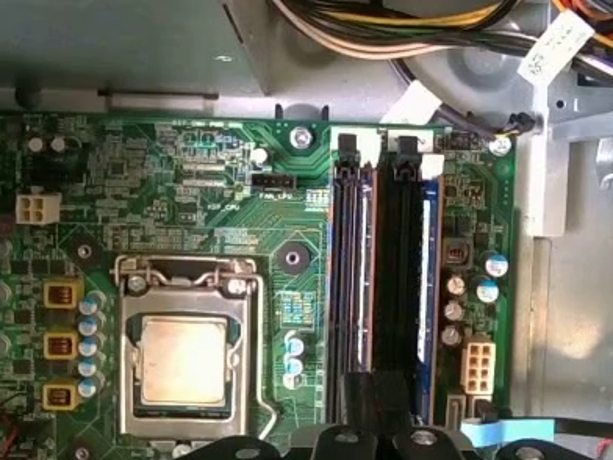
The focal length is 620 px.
The CPU socket at (185, 363) is at a depth of 22 cm.
The point at (402, 313) is at a depth of 21 cm.
The point at (549, 427) is at a depth of 22 cm.
The point at (7, 154) is at a depth of 22 cm.
The point at (30, 316) is at a depth of 23 cm.
